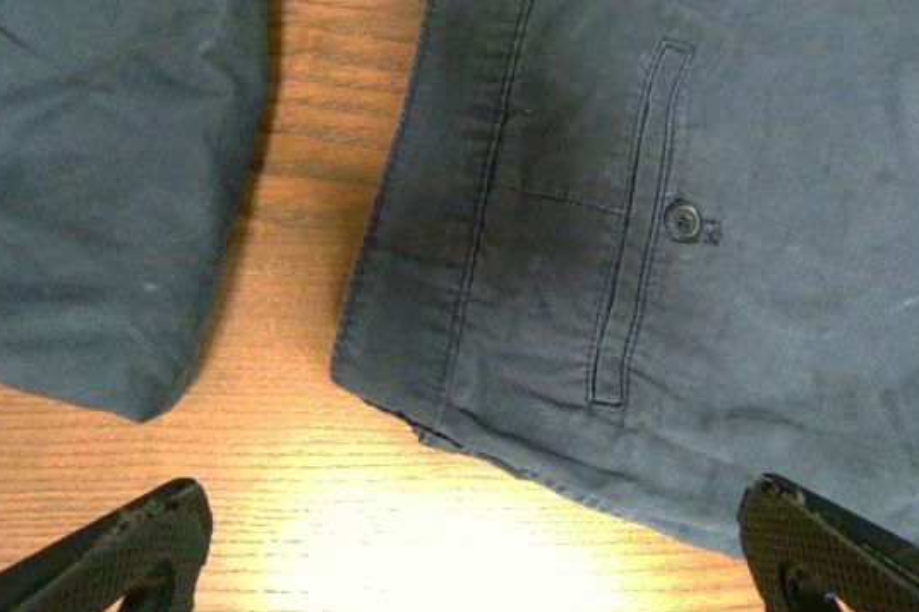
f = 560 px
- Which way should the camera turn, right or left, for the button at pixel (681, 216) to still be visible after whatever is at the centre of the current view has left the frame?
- right
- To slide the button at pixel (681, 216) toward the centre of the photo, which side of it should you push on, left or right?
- right
